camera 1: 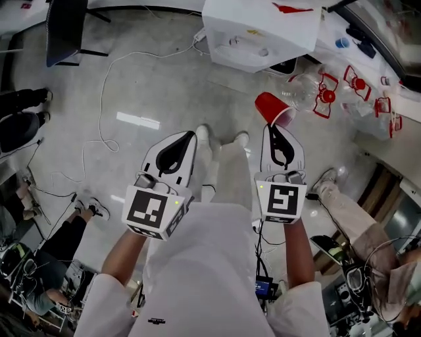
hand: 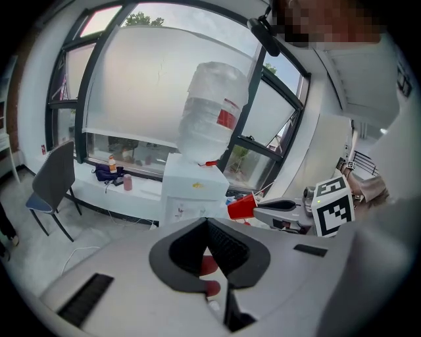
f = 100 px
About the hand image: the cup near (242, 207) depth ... 226mm
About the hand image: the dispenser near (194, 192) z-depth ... 405mm
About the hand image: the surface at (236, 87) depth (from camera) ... 314mm
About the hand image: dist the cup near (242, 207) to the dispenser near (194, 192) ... 230mm
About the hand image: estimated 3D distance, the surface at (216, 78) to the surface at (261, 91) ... 983mm
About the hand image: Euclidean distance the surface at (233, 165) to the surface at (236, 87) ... 1033mm
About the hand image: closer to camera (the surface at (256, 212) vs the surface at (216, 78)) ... The surface at (256, 212)
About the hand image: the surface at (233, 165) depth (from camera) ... 1288mm
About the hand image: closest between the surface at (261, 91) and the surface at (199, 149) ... The surface at (199, 149)
